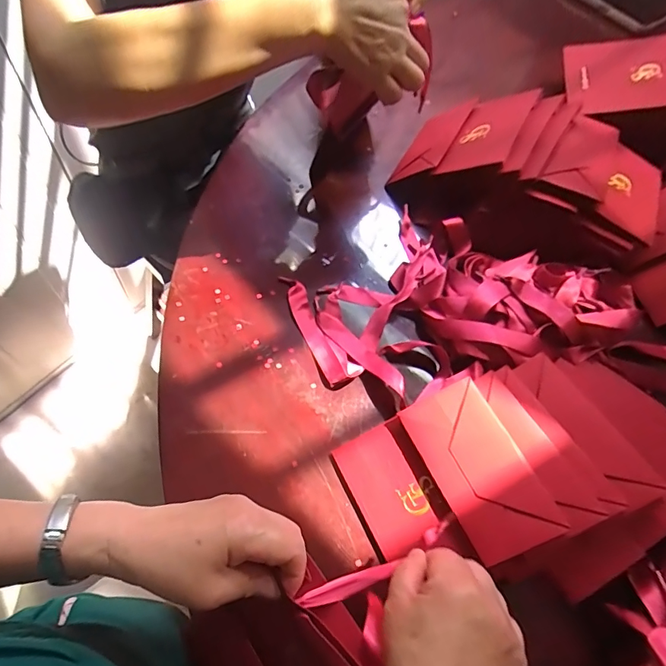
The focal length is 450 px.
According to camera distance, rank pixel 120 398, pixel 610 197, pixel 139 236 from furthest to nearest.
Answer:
pixel 120 398, pixel 139 236, pixel 610 197

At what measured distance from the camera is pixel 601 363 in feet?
1.623

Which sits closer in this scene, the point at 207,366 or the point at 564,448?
the point at 564,448

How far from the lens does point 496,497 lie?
14.28 inches

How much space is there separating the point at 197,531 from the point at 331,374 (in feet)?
0.756

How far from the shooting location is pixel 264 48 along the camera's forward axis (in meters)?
0.394

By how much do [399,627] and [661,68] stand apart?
77.1 centimetres

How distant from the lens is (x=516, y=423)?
394 mm

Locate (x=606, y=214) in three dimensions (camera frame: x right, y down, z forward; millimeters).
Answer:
(278, -117, 530)

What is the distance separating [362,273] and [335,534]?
0.952 ft

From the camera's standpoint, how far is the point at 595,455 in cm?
38.4

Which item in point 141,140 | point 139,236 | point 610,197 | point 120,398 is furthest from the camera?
point 120,398

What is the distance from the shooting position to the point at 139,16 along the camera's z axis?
1.241 feet

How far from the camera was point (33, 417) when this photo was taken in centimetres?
124.7

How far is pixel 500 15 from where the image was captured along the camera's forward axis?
1.186m

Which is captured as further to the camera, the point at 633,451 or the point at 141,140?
the point at 141,140

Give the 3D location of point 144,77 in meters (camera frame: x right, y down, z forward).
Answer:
(-0.160, -0.207, 0.381)

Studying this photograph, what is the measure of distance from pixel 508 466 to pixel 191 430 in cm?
27.9

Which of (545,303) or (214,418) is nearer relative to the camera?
(214,418)

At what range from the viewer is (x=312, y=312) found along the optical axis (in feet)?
1.595

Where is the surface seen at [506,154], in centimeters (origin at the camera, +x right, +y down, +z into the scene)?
(17.8, -18.3, 53.3)

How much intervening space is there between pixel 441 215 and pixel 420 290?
10.5 centimetres

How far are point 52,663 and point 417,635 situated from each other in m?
0.221
